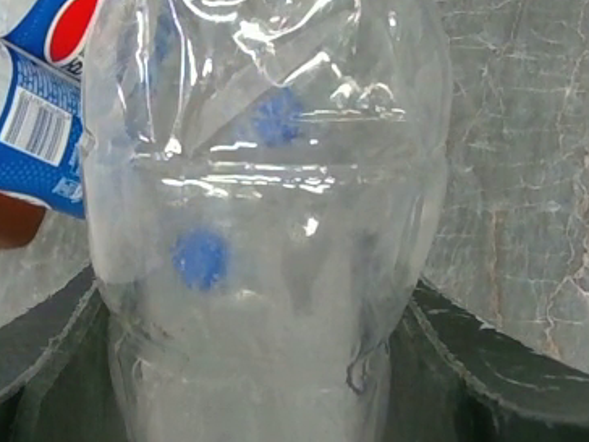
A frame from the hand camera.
<question>Depth-wise, the spot at column 146, row 178 or the spot at column 510, row 193: which comes first?
A. the spot at column 146, row 178
B. the spot at column 510, row 193</question>
<answer>A</answer>
<question>Depth-wise, the spot at column 534, row 154 or the spot at column 12, row 344: which comes first?
A. the spot at column 12, row 344
B. the spot at column 534, row 154</question>
<answer>A</answer>
<question>camera to the spot at column 366, row 271 distance pls
A. 4.3 centimetres
B. 9.0 centimetres</question>
<answer>B</answer>
<question>Give the 3D distance separating the spot at column 146, row 178 and the spot at column 196, row 28.
A. 1.9 centimetres
B. 0.9 centimetres
C. 0.4 centimetres
D. 4.0 centimetres</question>
<answer>A</answer>
<question>Where along the depth axis is the spot at column 49, row 405, counting from the camera?
A. 12.7 centimetres
B. 21.5 centimetres
C. 7.5 centimetres
D. 4.4 centimetres</question>
<answer>C</answer>
<question>Could you work out the distance between the spot at column 510, row 193 and the spot at column 534, row 154?
A. 2.1 centimetres
B. 3.5 centimetres</question>
<answer>A</answer>
